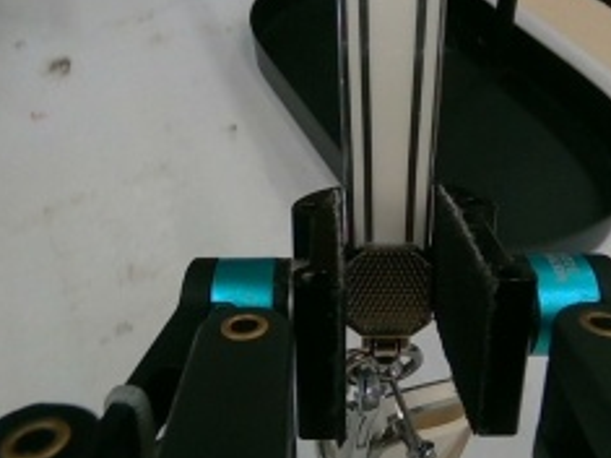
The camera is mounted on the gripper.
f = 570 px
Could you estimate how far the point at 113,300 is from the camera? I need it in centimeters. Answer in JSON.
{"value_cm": 28.9}
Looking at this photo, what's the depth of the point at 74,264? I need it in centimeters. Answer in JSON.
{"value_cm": 30.5}
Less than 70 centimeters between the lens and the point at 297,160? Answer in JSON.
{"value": true}
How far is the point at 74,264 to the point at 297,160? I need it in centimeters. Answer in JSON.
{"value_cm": 13.7}
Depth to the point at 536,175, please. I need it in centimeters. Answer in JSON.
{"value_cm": 31.6}
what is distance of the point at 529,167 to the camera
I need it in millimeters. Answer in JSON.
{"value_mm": 321}
